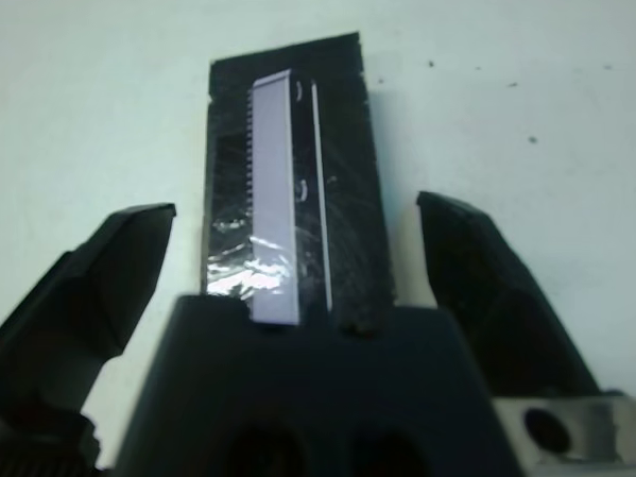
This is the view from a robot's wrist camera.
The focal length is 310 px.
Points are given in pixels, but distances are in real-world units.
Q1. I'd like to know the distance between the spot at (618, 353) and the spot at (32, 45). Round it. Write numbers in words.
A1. twenty-eight centimetres

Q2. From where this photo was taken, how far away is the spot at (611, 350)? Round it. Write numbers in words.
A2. ten centimetres

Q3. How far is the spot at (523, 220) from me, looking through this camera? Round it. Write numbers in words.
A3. eleven centimetres

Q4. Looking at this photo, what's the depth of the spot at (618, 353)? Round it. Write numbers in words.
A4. ten centimetres

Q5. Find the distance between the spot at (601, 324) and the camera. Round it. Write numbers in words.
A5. ten centimetres

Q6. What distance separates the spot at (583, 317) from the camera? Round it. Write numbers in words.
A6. ten centimetres

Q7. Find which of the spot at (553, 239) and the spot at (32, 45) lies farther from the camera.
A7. the spot at (32, 45)

